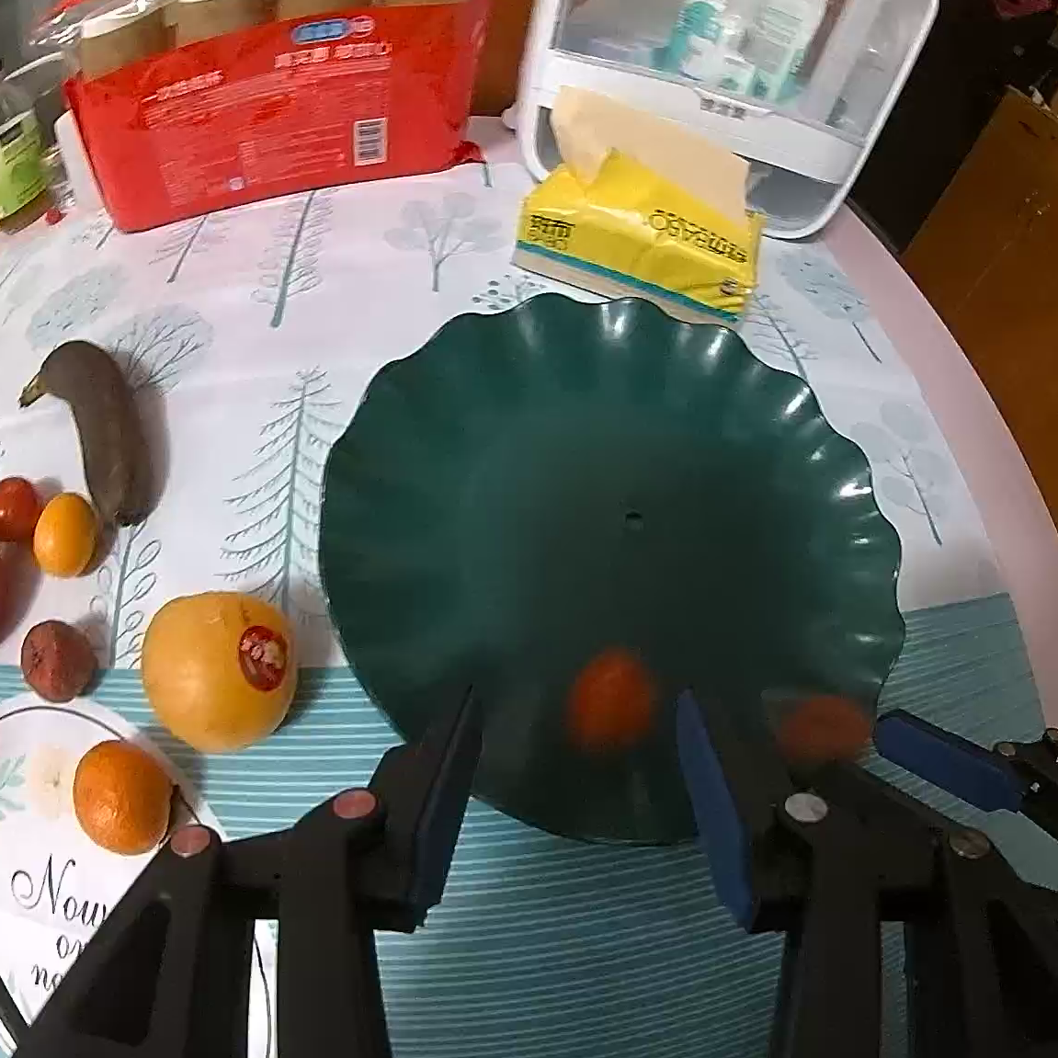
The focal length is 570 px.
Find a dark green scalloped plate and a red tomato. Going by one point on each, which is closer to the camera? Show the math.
Dark green scalloped plate: pixel (622, 448), depth ≈ 24.3 cm
Red tomato: pixel (609, 701), depth ≈ 19.5 cm
Compare the depths: 19.5 < 24.3
Closer to the camera: red tomato
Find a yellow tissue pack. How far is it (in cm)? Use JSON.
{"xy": [640, 228], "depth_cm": 25.8}
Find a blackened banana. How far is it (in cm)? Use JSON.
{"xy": [108, 435], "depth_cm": 17.8}
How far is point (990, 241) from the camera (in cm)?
121.9
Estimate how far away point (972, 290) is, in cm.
135.4
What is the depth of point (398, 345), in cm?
25.7
